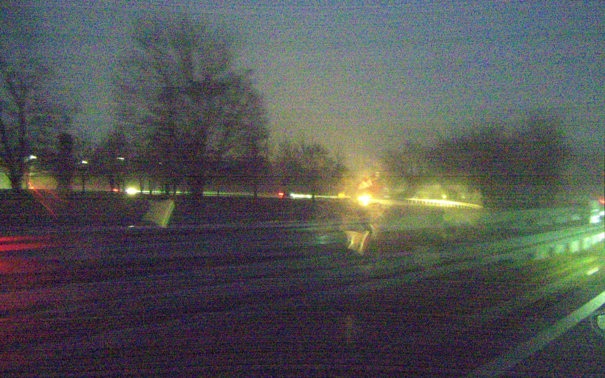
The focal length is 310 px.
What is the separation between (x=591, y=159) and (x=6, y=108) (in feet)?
135

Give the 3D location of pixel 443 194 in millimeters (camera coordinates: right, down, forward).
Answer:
(27799, 651, 62139)

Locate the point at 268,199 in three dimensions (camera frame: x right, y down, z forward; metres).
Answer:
(-5.62, 1.22, 47.68)

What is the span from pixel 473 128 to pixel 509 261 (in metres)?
55.1

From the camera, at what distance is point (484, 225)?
209 inches

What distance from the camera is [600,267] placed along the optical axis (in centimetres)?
656

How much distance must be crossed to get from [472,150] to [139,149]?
3908 centimetres

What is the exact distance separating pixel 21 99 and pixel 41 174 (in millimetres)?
13627

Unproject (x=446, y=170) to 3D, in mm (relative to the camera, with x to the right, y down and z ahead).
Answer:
(23648, -3370, 51990)

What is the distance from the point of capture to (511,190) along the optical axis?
148ft

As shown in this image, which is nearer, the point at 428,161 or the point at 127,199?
the point at 127,199

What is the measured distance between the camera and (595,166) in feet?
26.1

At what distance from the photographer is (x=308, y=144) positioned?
53.1m

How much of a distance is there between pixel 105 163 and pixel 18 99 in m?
12.5

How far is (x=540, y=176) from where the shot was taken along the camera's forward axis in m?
30.0

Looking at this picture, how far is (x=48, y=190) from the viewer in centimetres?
3969

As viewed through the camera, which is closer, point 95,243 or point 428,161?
point 95,243

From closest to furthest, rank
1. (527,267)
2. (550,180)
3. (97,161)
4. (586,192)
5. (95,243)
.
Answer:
1. (95,243)
2. (527,267)
3. (586,192)
4. (97,161)
5. (550,180)

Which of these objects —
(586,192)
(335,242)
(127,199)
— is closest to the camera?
(335,242)

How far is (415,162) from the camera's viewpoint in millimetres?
63594

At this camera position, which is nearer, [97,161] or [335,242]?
[335,242]

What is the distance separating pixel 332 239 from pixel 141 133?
1999 cm

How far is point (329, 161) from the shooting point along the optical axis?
5466 cm
